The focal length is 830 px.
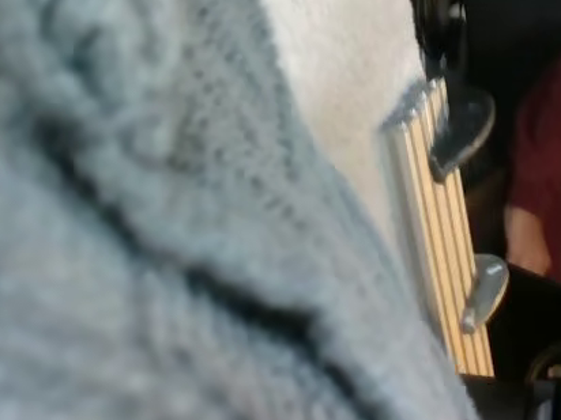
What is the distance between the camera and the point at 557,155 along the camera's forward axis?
105.9 cm

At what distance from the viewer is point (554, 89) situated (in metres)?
1.068

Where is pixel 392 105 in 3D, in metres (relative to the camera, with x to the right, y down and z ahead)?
(0.067, -0.063, 0.490)

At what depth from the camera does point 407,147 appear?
1.613 feet

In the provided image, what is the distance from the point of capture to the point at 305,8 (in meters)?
0.388

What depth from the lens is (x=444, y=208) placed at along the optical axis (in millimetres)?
533

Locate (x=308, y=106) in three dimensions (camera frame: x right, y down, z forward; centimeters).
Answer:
(1.3, -5.0, 39.8)

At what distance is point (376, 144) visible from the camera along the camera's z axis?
47.3cm

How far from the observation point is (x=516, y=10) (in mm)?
1123

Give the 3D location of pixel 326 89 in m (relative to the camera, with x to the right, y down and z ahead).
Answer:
(0.023, -0.061, 0.413)

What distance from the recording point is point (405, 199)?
0.511 metres

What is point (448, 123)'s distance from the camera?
0.521 metres
